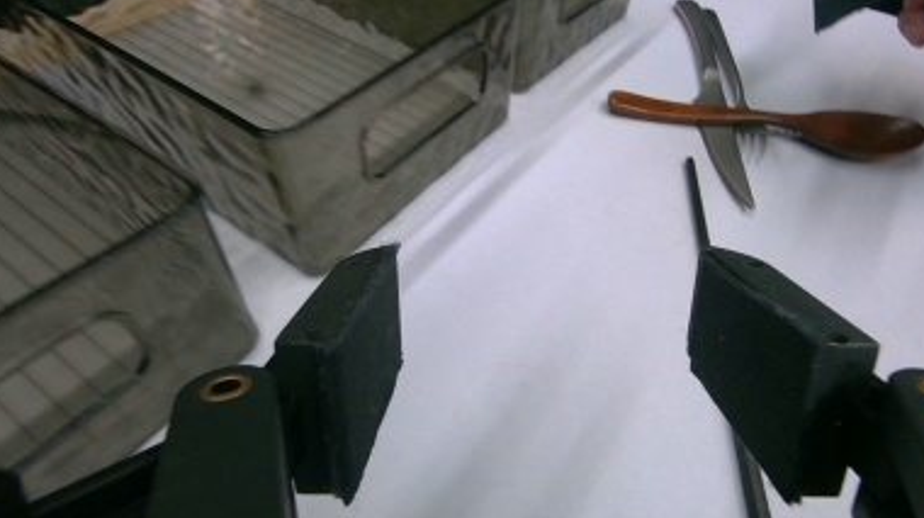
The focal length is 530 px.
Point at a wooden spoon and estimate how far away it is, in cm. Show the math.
Pixel: (859, 134)
Opposite edges: (612, 111), (922, 142)
Size in pixels = sqrt((922 - 612)^2 + (142 - 111)^2) = 312 px
Real size: about 17.6 cm
Distance from the camera = focal length * real size / size in pixels = 530 * 17.6 / 312 = 29.9 cm
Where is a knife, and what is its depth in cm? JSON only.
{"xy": [718, 134], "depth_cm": 30.7}
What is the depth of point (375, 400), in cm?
8.6
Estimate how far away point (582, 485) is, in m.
0.179
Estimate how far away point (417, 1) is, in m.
0.302
